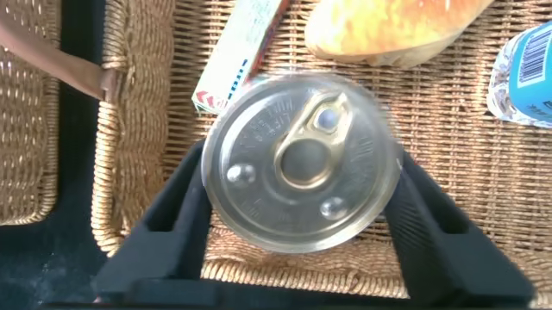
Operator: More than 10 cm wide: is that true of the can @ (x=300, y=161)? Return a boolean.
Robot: False
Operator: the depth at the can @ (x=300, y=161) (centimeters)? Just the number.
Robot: 9.3
